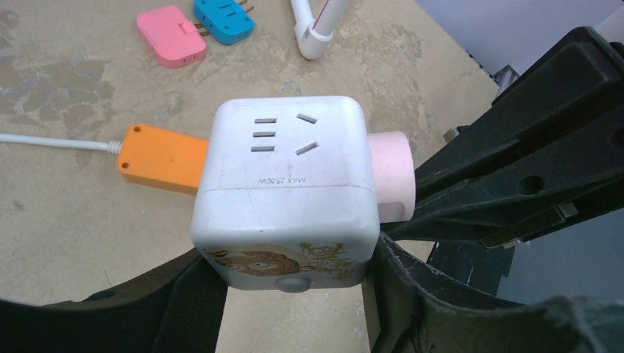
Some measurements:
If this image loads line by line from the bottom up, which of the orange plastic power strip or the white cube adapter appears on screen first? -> The white cube adapter.
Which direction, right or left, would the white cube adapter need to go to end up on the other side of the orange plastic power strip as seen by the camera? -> Left.
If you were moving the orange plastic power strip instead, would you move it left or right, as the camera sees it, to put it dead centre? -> Right.
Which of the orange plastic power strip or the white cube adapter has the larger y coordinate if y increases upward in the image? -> The orange plastic power strip.
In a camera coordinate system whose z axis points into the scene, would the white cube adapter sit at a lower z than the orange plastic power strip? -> Yes.
